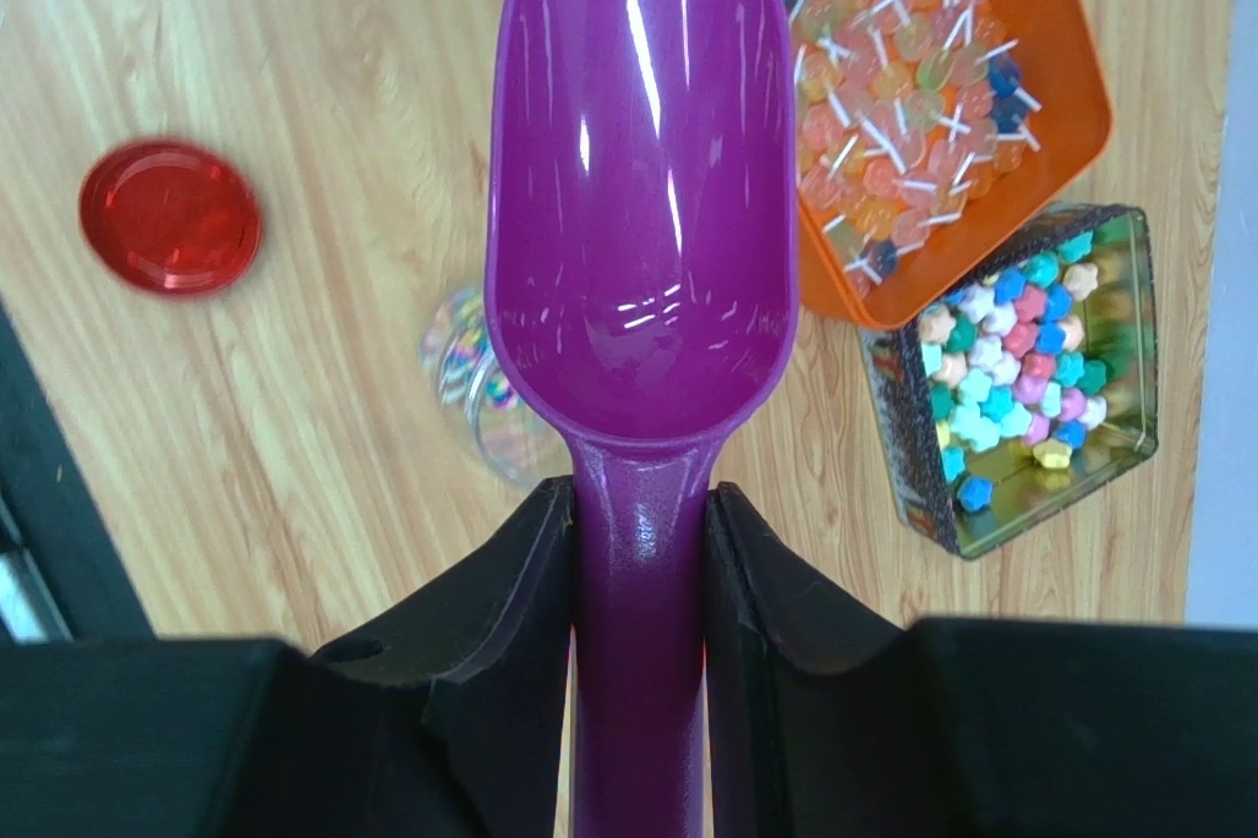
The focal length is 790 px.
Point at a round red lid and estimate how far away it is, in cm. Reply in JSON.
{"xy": [168, 204], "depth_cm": 32.0}
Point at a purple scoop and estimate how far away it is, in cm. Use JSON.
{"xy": [640, 266], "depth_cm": 13.5}
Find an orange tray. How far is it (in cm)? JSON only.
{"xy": [1038, 5], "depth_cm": 41.3}
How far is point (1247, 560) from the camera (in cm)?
60.2
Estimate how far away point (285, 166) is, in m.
0.34
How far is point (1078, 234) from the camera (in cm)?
43.7
